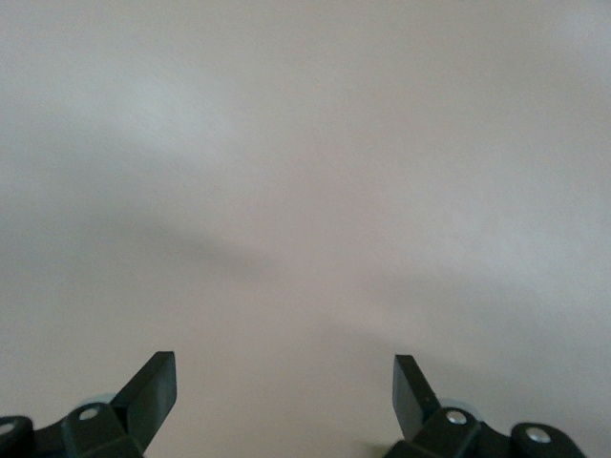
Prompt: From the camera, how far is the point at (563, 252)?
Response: about 35.0 cm

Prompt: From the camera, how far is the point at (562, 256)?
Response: about 35.0 cm

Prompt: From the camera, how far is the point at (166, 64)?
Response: about 35.4 cm

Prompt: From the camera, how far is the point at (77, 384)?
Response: about 38.3 cm

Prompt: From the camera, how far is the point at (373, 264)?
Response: about 35.9 cm

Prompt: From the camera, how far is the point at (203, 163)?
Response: about 36.0 cm

